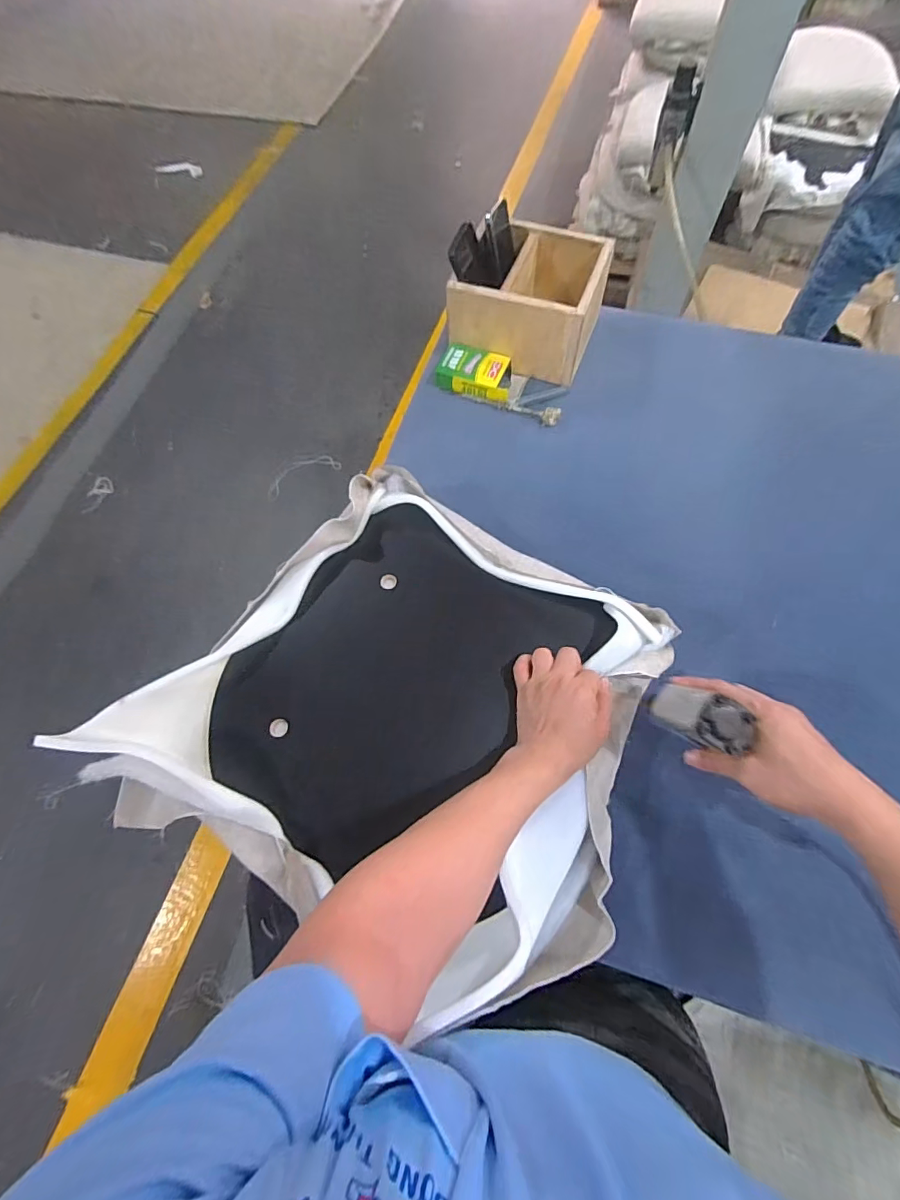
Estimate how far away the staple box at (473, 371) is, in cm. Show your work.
Opposite edges: (436, 366), (510, 382)
Actual span ≈ 13.0 cm
Apparent span = √((510 - 436)² + (382 - 366)²) = 76 px
Focal length ≈ 490 px
Depth = focal length · actual span / apparent span = 490 · 13.0 / 76 = 83.8 cm
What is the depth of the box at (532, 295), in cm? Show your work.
Opposite edges: (551, 226), (515, 375)
Actual span ≈ 25.9 cm
Apparent span = √((551 - 515)² + (375 - 226)²) = 153 px
Depth = focal length · actual span / apparent span = 490 · 25.9 / 153 = 82.9 cm
